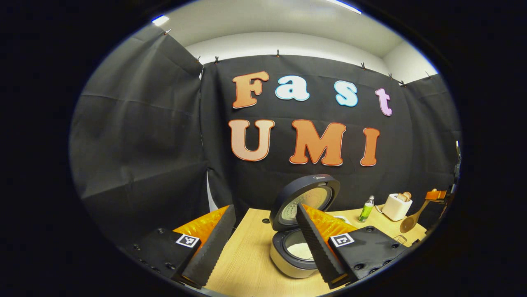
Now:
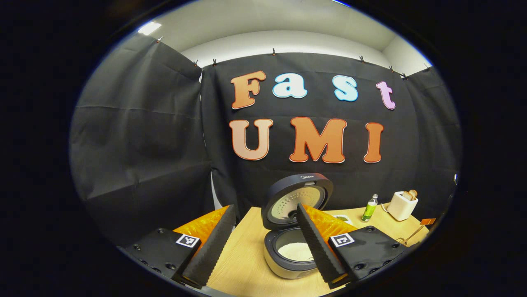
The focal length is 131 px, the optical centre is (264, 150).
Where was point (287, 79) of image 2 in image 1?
[290, 81]
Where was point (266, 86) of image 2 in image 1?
[269, 87]
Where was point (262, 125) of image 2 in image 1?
[263, 125]
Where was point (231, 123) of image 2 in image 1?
[231, 123]
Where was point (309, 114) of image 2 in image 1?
[311, 117]
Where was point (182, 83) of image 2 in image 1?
[182, 78]
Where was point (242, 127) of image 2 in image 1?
[242, 127]
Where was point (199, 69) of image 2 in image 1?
[200, 65]
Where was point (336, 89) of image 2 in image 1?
[338, 94]
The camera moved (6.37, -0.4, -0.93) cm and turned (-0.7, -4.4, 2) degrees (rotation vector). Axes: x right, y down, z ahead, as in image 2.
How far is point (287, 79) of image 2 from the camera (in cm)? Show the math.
Match in image 1: (290, 81)
Lens distortion: too large to triangulate
Depth ~ 77.8 cm
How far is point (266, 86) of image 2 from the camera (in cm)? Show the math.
Match in image 1: (269, 87)
Lens distortion: too large to triangulate
Depth ~ 81.6 cm
